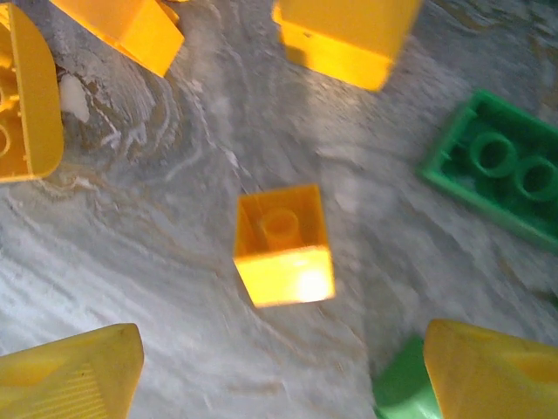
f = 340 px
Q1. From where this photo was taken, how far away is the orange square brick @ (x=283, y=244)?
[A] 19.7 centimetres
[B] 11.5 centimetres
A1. B

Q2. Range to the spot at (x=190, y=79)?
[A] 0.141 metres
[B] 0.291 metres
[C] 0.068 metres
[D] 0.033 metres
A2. A

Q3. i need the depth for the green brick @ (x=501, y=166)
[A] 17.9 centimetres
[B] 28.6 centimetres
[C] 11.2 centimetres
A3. C

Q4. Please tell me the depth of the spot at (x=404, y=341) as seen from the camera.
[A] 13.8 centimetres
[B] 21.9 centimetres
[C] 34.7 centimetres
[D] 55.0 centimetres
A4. A

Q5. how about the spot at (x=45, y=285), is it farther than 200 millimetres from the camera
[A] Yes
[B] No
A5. B

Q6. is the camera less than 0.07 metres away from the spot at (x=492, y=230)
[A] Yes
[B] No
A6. B

